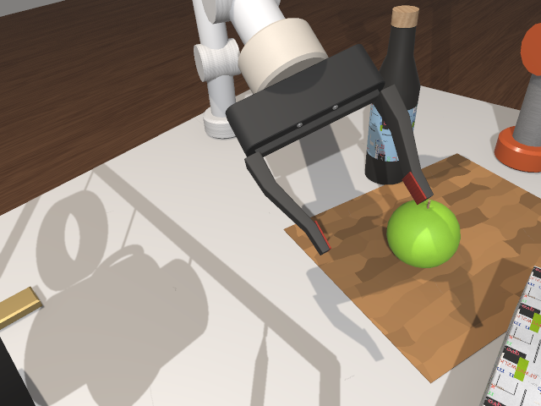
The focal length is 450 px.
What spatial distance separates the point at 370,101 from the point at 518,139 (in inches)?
14.64

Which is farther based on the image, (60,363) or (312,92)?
(60,363)

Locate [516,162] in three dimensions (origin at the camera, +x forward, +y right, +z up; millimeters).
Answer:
(646, 354, 58)

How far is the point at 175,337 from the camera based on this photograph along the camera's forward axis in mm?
458

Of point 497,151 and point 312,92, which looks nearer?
point 312,92

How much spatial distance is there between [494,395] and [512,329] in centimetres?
6.6

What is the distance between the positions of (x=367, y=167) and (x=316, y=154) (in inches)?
3.89

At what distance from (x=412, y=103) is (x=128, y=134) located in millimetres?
1785

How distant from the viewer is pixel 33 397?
415 mm

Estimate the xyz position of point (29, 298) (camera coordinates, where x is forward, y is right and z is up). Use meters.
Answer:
(0.495, -0.266, -0.105)

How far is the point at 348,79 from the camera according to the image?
379 millimetres

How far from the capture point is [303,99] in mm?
376

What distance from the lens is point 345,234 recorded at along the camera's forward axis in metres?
0.564

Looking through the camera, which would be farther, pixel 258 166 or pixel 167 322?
pixel 167 322

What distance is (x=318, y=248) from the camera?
1.186 ft

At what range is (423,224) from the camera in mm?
471

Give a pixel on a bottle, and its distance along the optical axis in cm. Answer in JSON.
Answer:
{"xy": [408, 87], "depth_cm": 55.5}

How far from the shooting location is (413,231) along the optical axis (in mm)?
473
